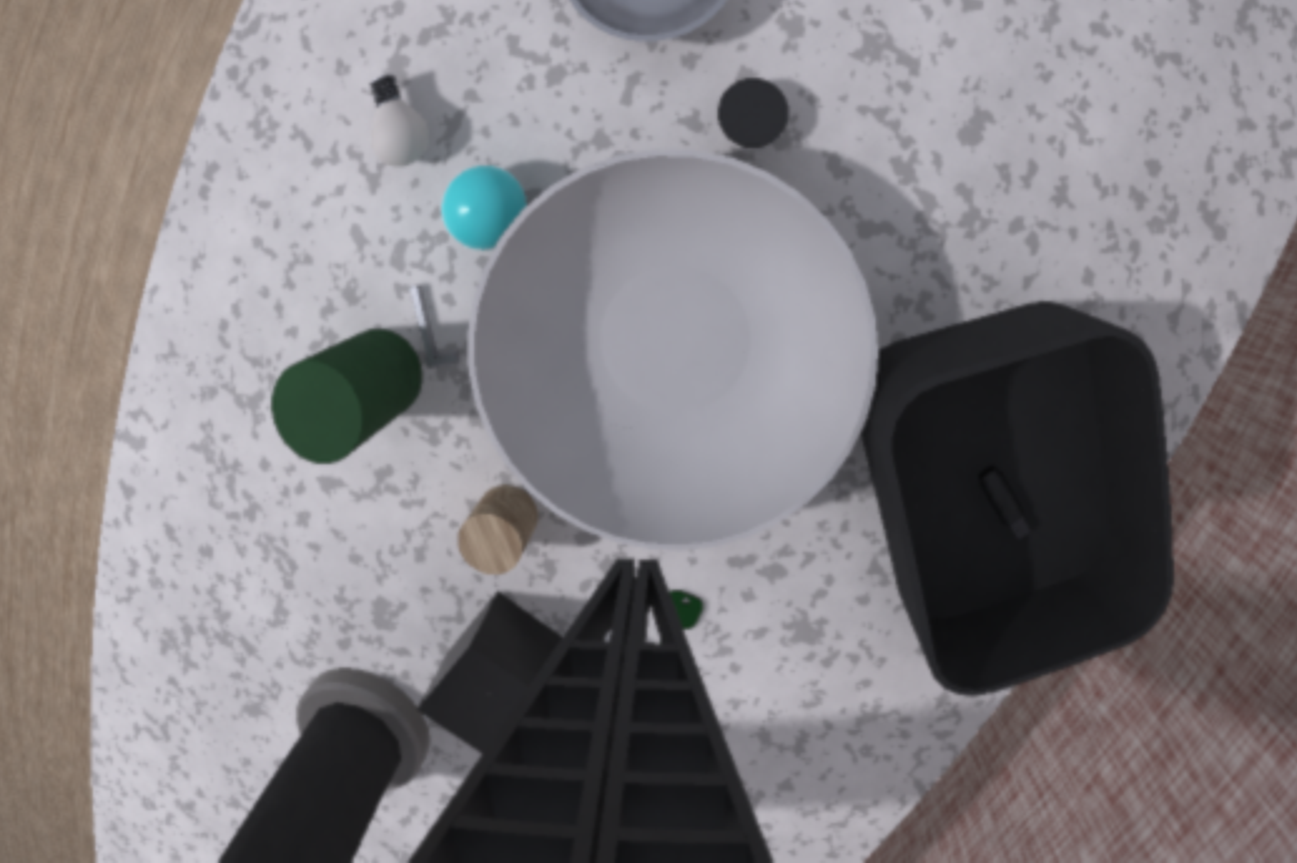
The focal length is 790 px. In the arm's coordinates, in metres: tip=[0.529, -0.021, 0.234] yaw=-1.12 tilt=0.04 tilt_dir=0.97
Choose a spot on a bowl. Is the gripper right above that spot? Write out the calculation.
Bowl: pixel (673, 349)
Spot straight below the gripper: (688, 326)
Error right in the picture ≈ -0.007 m
Error up in the picture ≈ -0.012 m
Picture right, in the arm's axes = (cos(yaw), sin(yaw)) = (cos(-1.12), sin(-1.12)) = (0.436, -0.900)
Picture up, in the arm's axes = (-sin(yaw), cos(yaw)) = (0.900, 0.436)
Move = error right · picture right + error up · picture up = -0.007 · (0.436, -0.900) + (-0.012) · (0.900, 0.436) = (-0.014, 0.001) m
Target = tip + move = (0.529, -0.021) + (-0.014, 0.001) = (0.515, -0.020) m
Distance to move = √((-0.014)² + 0.001²) = 0.014 m
Lined up (within 0.02 m)? 0.014 < 0.02, so yes
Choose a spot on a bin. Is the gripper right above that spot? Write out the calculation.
Bin: pixel (1057, 470)
Spot straight below the gripper: (688, 326)
Error right in the picture ≈ 0.200 m
Error up in the picture ≈ -0.071 m
Picture right, in the arm's axes = (cos(yaw), sin(yaw)) = (cos(-1.12), sin(-1.12)) = (0.436, -0.900)
Picture up, in the arm's axes = (-sin(yaw), cos(yaw)) = (0.900, 0.436)
Move = error right · picture right + error up · picture up = 0.200 · (0.436, -0.900) + (-0.071) · (0.900, 0.436) = (0.023, -0.211) m
Target = tip + move = (0.529, -0.021) + (0.023, -0.211) = (0.552, -0.232) m
Distance to move = √(0.023² + (-0.211)²) = 0.212 m
Lined up (within 0.02 m)? 0.212 ≥ 0.02, so no
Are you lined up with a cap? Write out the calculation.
Cap: pixel (753, 114)
Spot straight below the gripper: (688, 326)
Error right in the picture ≈ 0.028 m
Error up in the picture ≈ 0.101 m
Picture right, in the arm's axes = (cos(yaw), sin(yaw)) = (cos(-1.12), sin(-1.12)) = (0.436, -0.900)
Picture up, in the arm's axes = (-sin(yaw), cos(yaw)) = (0.900, 0.436)
Move = error right · picture right + error up · picture up = 0.028 · (0.436, -0.900) + 0.101 · (0.900, 0.436) = (0.103, 0.019) m
Target = tip + move = (0.529, -0.021) + (0.103, 0.019) = (0.632, -0.002) m
Distance to move = √(0.103² + 0.019²) = 0.105 m
Lined up (within 0.02 m)? 0.105 ≥ 0.02, so no
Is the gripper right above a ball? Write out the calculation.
Ball: pixel (482, 206)
Spot straight below the gripper: (688, 326)
Error right in the picture ≈ -0.090 m
Error up in the picture ≈ 0.059 m
Picture right, in the arm's axes = (cos(yaw), sin(yaw)) = (cos(-1.12), sin(-1.12)) = (0.436, -0.900)
Picture up, in the arm's axes = (-sin(yaw), cos(yaw)) = (0.900, 0.436)
Move = error right · picture right + error up · picture up = -0.090 · (0.436, -0.900) + 0.059 · (0.900, 0.436) = (0.014, 0.107) m
Target = tip + move = (0.529, -0.021) + (0.014, 0.107) = (0.543, 0.086) m
Distance to move = √(0.014² + 0.107²) = 0.108 m
Lined up (within 0.02 m)? 0.108 ≥ 0.02, so no
